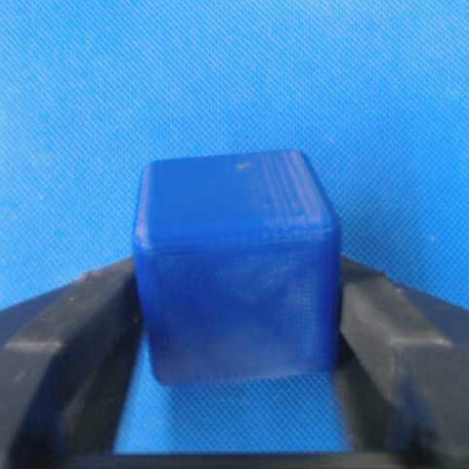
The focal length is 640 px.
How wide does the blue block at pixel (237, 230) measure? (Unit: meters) I'd say 0.037 meters.
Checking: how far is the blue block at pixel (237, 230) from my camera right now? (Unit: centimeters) Its depth is about 11.3 centimeters.
